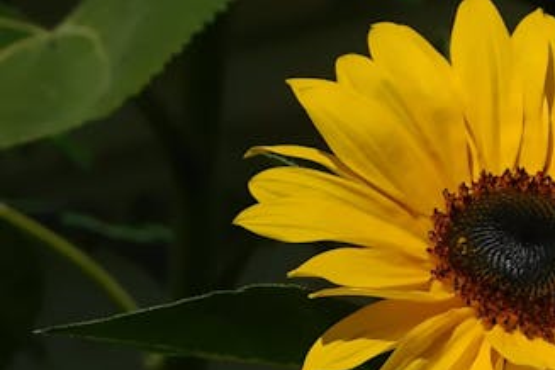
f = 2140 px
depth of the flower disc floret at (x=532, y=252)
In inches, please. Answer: That's 19.5 in.
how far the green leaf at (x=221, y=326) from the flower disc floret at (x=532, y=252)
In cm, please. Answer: roughly 8.0 cm
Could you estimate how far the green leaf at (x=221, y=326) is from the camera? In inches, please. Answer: It's roughly 18.1 in from the lens.
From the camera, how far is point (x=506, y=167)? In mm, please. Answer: Point (x=506, y=167) sits about 489 mm away.
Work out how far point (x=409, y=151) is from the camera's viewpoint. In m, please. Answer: I'd say 0.465 m.
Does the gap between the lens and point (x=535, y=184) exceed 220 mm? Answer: yes
